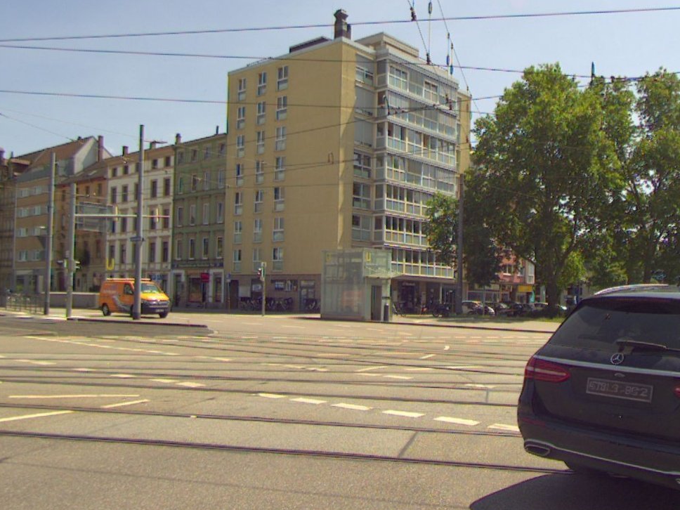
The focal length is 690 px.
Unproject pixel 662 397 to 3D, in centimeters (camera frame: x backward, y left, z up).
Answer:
(-349, -167, -71)

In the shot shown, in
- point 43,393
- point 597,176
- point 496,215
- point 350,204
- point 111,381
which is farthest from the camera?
point 350,204

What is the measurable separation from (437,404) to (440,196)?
51.7 metres

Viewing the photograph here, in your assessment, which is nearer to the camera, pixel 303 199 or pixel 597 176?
pixel 597 176

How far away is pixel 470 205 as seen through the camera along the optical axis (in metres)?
58.4

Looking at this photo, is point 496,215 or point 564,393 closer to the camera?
point 564,393

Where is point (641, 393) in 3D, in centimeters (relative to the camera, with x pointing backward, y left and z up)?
(-359, -160, -71)

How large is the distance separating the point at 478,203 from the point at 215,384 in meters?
52.4

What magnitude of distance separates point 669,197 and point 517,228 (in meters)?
11.6

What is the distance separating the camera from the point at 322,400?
28.5ft

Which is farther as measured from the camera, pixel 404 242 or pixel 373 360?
pixel 404 242

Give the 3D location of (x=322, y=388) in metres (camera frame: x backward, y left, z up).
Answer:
(-9.56, 0.24, -1.78)

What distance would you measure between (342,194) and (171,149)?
25405 millimetres

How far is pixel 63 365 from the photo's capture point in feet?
38.6

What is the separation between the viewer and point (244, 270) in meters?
66.9

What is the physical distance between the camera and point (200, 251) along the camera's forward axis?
72.3 metres

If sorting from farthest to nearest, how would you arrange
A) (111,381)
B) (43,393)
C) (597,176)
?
(597,176), (111,381), (43,393)

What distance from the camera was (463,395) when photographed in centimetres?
921

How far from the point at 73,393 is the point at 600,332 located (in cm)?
694

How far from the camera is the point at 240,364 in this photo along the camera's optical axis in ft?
40.3

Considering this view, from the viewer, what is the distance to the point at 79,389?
8.98 meters

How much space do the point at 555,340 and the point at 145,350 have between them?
476 inches

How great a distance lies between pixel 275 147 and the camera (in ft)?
212
